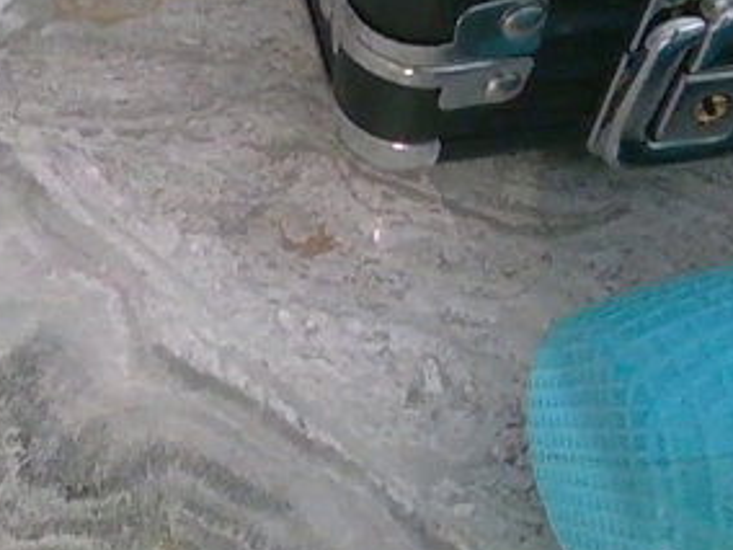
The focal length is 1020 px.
> How far from the camera would you say the spot at (256, 197) is in m? Round it.
Depth: 0.18 m.
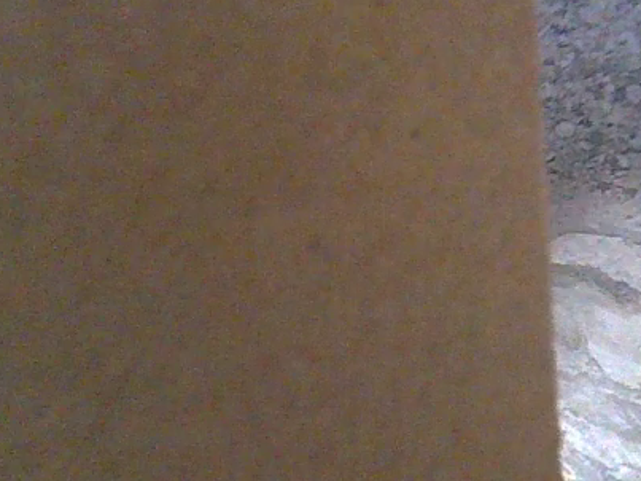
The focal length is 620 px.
> How far from the camera would you say the spot at (582, 236) is in m? Round it.
Depth: 0.10 m.
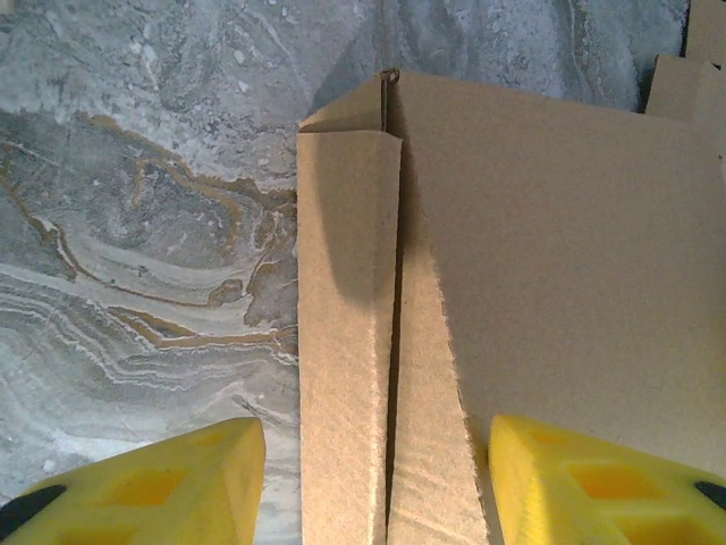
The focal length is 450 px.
> How far from the camera would you say the spot at (579, 462) is in m? Round it.
Depth: 0.07 m.
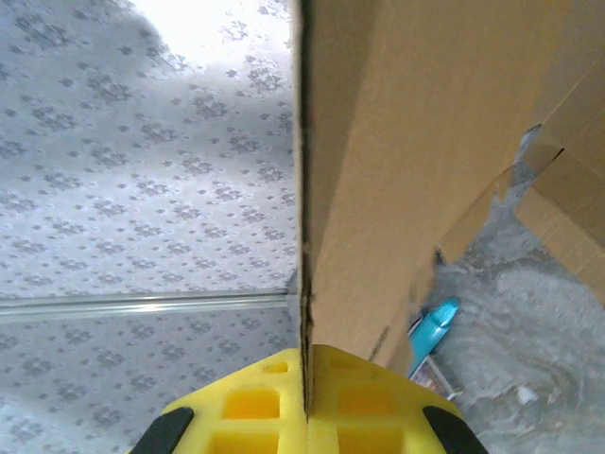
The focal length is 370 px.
> How far from the camera would you say the spot at (129, 65) is in m? Round it.
Depth: 0.46 m.
